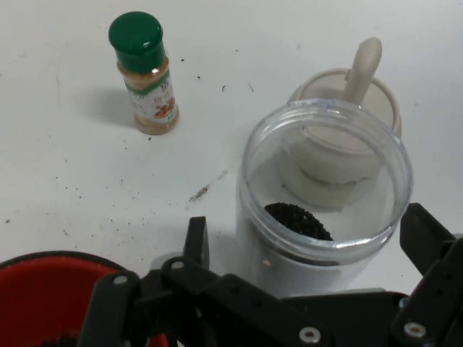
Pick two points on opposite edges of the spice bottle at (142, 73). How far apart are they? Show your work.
Real size: about 3.4 cm
Edges: (123, 77), (169, 68)
Apparent size = sqrt((169 - 123)^2 + (77 - 68)^2) = 47 px
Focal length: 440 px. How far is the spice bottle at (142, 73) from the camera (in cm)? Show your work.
Depth = focal length * real size / apparent size = 440 * 3.4 / 47 = 31.8 cm
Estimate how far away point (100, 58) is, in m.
0.417
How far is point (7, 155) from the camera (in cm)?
36.6
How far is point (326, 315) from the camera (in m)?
0.110
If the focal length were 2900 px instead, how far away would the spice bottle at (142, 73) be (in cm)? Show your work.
Depth = focal length * real size / apparent size = 2900 * 3.4 / 47 = 209.8 cm
